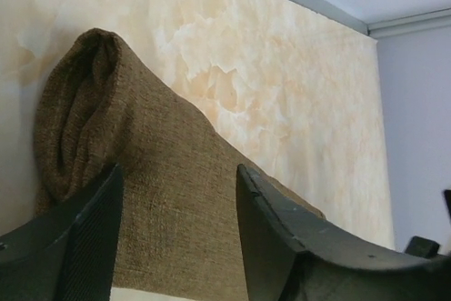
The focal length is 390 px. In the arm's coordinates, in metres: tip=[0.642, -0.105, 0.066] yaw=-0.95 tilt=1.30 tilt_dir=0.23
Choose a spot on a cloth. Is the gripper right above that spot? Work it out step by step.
Cloth: at (115, 118)
Going straight down, the gripper lands at: (142, 177)
Offset right in the picture ≈ -0.022 m
Offset up in the picture ≈ 0.019 m
Picture right, in the arm's axes = (cos(yaw), sin(yaw)) = (cos(-0.95), sin(-0.95)) = (0.582, -0.813)
Picture up, in the arm's axes = (-sin(yaw), cos(yaw)) = (0.813, 0.582)
Move = offset right * picture right + offset up * picture up = -0.022 * (0.582, -0.813) + 0.019 * (0.813, 0.582) = (0.003, 0.029) m
New position = tip + move = (0.642, -0.105) + (0.003, 0.029) = (0.645, -0.076) m
Length of the move = sqrt(0.003^2 + 0.029^2) = 0.029 m
Lined up (within 0.02 m)? 0.029 >= 0.02, so no
